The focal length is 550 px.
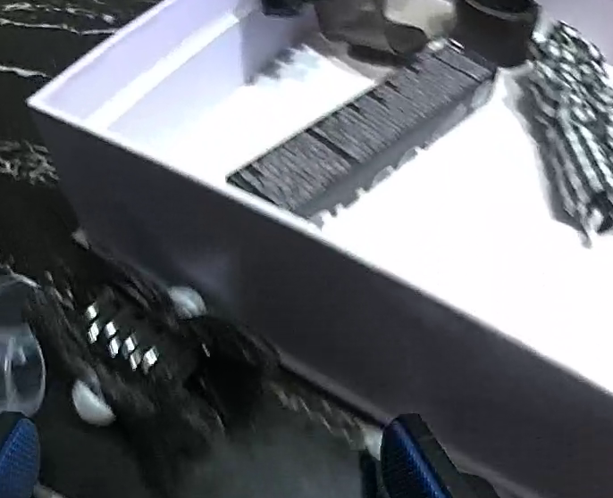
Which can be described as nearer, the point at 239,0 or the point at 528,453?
the point at 528,453

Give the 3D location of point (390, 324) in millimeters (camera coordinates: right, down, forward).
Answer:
(17, 15, 107)

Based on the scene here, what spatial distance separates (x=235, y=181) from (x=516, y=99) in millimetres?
133

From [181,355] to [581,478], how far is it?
98 mm

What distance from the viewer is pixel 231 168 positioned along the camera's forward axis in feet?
0.619

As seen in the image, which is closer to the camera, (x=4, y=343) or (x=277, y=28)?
(x=4, y=343)

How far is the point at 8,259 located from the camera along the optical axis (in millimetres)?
167

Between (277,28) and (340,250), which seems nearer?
(340,250)

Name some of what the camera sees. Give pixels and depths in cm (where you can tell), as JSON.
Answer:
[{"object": "black ring", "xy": [495, 19]}, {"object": "flat black comb", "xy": [365, 135], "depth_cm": 17.1}]

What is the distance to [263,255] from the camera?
115 millimetres

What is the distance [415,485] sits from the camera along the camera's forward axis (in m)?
0.097

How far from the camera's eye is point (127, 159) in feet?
0.386

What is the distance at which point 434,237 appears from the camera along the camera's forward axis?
17.3cm

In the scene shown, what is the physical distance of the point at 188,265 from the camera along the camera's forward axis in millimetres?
139

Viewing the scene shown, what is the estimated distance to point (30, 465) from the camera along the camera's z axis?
100 mm

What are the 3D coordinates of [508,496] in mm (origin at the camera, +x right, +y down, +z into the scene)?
(55, 63, 126)

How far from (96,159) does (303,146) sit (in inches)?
2.57
